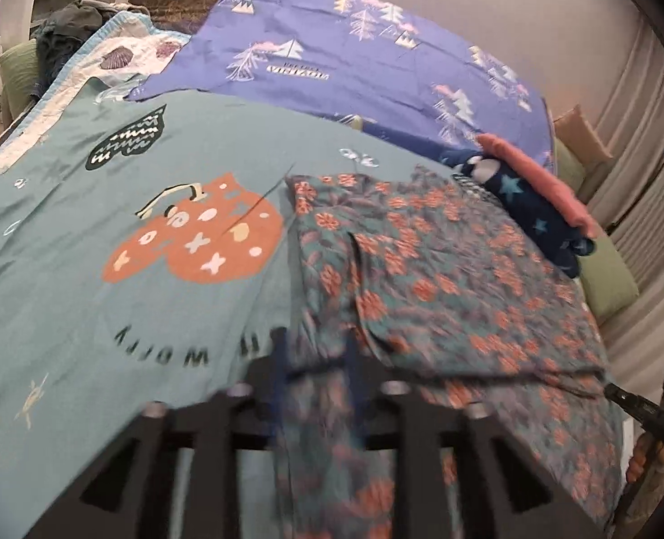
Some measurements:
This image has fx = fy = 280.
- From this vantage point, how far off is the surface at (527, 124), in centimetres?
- It's 85.5cm away.
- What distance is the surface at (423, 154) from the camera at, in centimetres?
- About 59.1cm.
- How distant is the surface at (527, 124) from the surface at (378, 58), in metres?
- Around 0.707m, point to point.
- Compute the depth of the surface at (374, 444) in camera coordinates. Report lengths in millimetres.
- 66mm, roughly.
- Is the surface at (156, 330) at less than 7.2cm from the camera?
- no
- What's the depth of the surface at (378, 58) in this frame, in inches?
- Its depth is about 27.8in.
